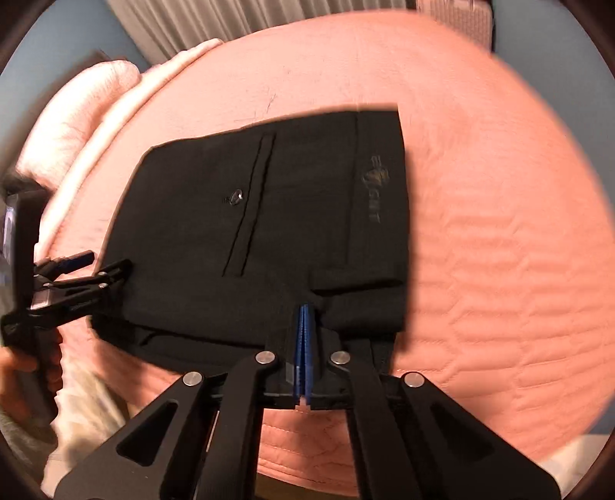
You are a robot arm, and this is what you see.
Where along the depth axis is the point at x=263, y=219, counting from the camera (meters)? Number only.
0.17
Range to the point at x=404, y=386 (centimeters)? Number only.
6
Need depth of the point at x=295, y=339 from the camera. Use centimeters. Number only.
9
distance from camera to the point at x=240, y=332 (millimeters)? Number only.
128
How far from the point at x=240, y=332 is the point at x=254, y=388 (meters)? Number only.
0.07
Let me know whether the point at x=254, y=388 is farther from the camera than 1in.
Yes.
